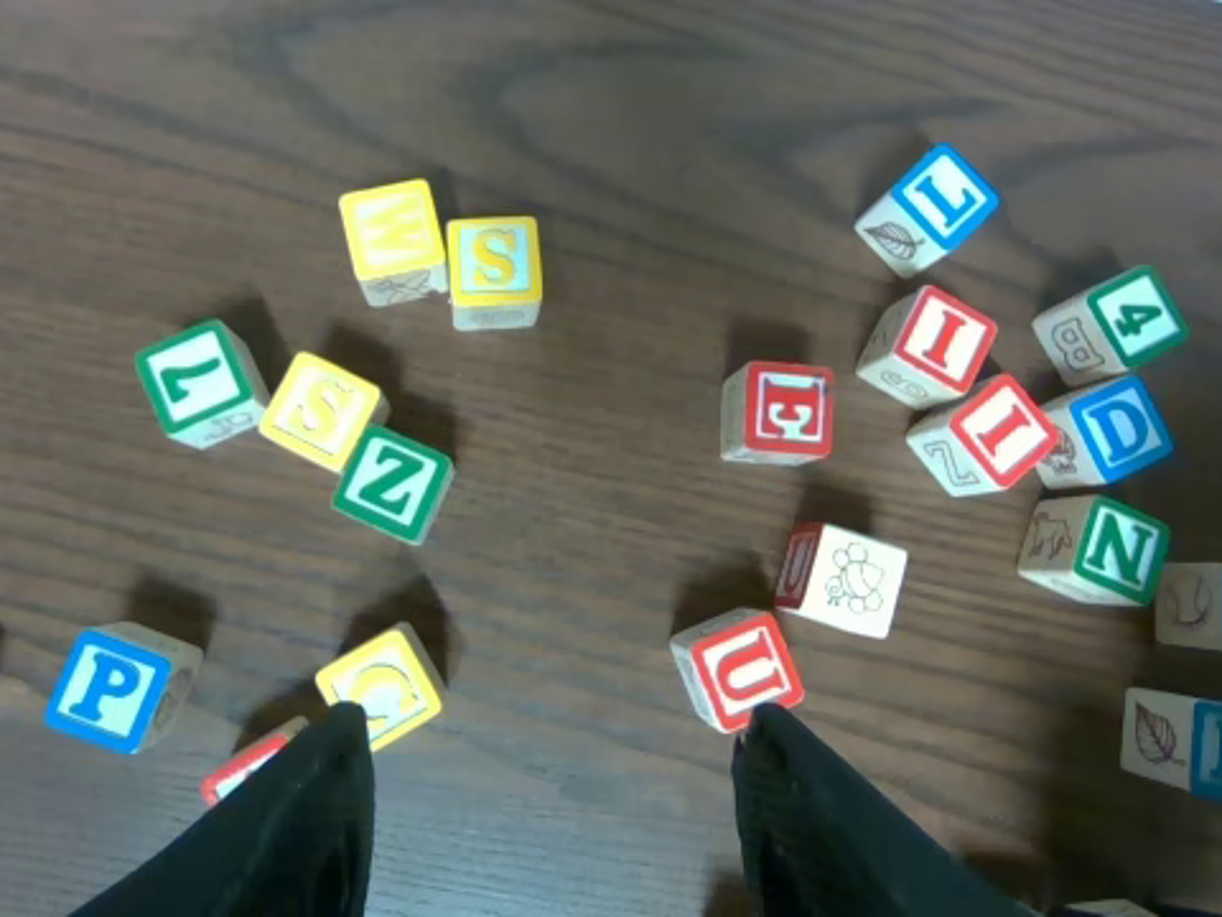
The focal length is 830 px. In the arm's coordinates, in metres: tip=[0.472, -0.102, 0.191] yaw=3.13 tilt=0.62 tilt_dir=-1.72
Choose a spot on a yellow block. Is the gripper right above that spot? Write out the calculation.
Yellow block: pixel (380, 676)
Spot straight below the gripper: (489, 642)
Offset right in the image ≈ -0.034 m
Offset up in the image ≈ -0.008 m
Image right, in the arm's axes = (cos(yaw), sin(yaw)) = (cos(3.13), sin(3.13)) = (-1.000, 0.012)
Image up, in the arm's axes = (-sin(yaw), cos(yaw)) = (-0.012, -1.000)
Move = offset right × image right + offset up × image up = -0.034 × (-1.000, 0.012) + (-0.008) × (-0.012, -1.000) = (0.034, 0.008) m
Target = tip + move = (0.472, -0.102) + (0.034, 0.008) = (0.506, -0.094) m
Length of the move = √(0.034² + 0.008²) = 0.035 m
Lined up (within 0.02 m)? 0.035 ≥ 0.02, so no
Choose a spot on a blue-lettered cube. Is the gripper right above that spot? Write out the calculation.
Blue-lettered cube: pixel (1106, 416)
Spot straight below the gripper: (489, 642)
Offset right in the image ≈ 0.209 m
Offset up in the image ≈ 0.078 m
Image right, in the arm's axes = (cos(yaw), sin(yaw)) = (cos(3.13), sin(3.13)) = (-1.000, 0.012)
Image up, in the arm's axes = (-sin(yaw), cos(yaw)) = (-0.012, -1.000)
Move = offset right × image right + offset up × image up = 0.209 × (-1.000, 0.012) + 0.078 × (-0.012, -1.000) = (-0.210, -0.075) m
Target = tip + move = (0.472, -0.102) + (-0.210, -0.075) = (0.262, -0.177) m
Length of the move = √((-0.210)² + (-0.075)²) = 0.223 m
Lined up (within 0.02 m)? 0.223 ≥ 0.02, so no
